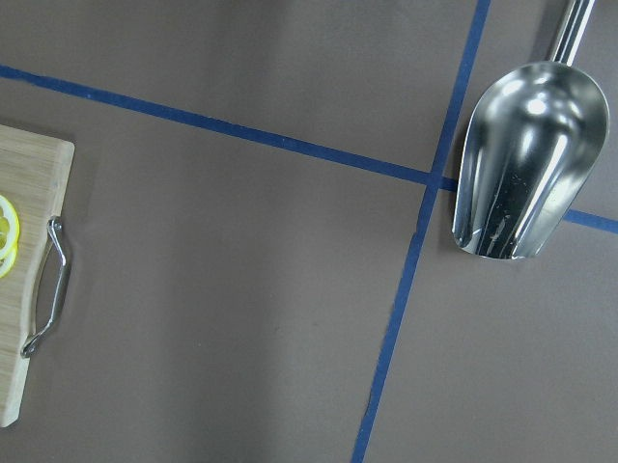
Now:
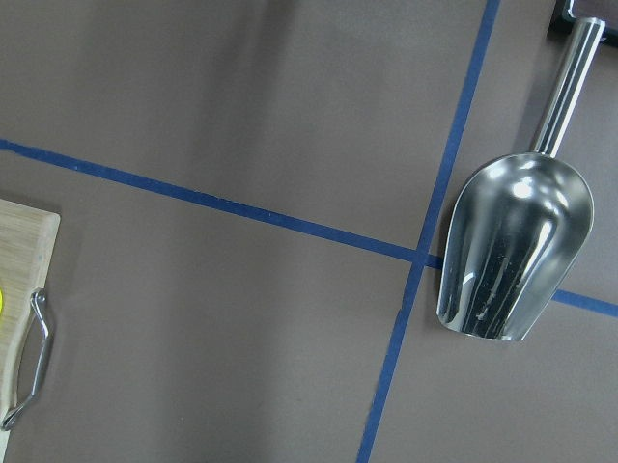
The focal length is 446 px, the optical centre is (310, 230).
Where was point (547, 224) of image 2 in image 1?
[561, 139]
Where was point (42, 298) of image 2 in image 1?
[59, 226]
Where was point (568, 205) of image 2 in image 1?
[583, 118]
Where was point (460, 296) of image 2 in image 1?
[474, 218]
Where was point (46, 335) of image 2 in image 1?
[63, 263]
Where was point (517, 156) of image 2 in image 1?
[532, 66]
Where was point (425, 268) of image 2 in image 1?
[439, 191]
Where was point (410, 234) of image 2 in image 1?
[425, 157]
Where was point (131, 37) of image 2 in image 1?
out of view
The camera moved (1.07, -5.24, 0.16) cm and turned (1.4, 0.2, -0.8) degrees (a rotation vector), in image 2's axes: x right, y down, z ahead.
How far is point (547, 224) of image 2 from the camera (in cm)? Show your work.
Same point in image 1: (561, 139)
Lens distortion: small
Without the rotation = (561, 139) rotated by (-1.4, -0.2, 0.8) degrees = (559, 154)
Disparity in y = 154 − 224 = -70 px
Pixels from centre = 154 − 230 = -76 px
Depth = (focal length × move down − pixels from centre × move ahead) ÷ disparity = (446 × (-5.24) − (-76) × 0.16) ÷ (-70) = (-2337.04 − (-12.16)) ÷ (-70) = -2324.88 ÷ (-70) = 33.2 cm
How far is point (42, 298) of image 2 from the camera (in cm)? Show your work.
Same point in image 1: (59, 226)
Lens distortion: small
Without the rotation = (59, 226) rotated by (-1.4, -0.2, 0.8) degrees = (57, 233)
Disparity in y = 233 − 298 = -65 px
Pixels from centre = 233 − 230 = 3 px
Depth = (focal length × move down − pixels from centre × move ahead) ÷ disparity = (446 × (-5.24) − 3 × 0.16) ÷ (-65) = (-2337.04 − 0.48) ÷ (-65) = -2337.52 ÷ (-65) = 36.0 cm
